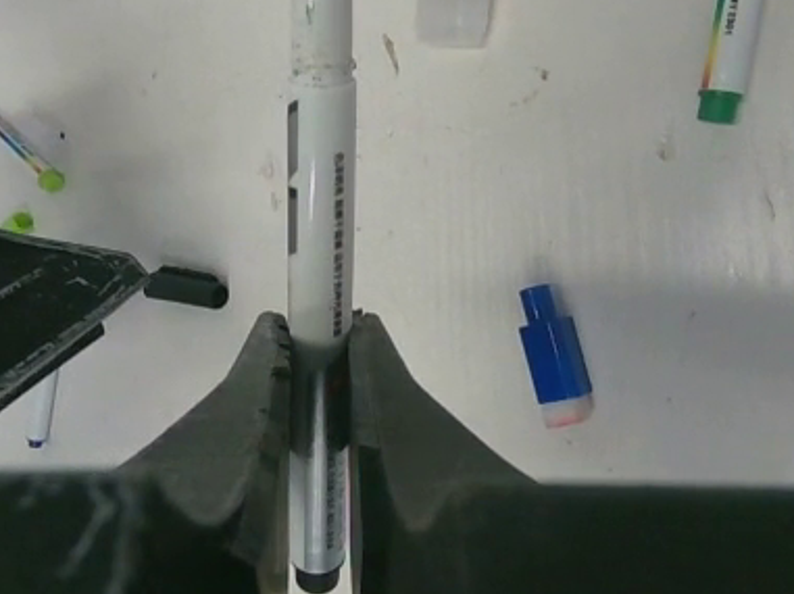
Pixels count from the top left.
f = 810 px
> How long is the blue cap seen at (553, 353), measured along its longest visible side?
3.9 cm
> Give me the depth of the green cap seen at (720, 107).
20.2 cm
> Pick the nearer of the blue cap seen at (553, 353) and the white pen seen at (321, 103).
the white pen
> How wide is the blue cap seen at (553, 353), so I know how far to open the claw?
1.5 cm
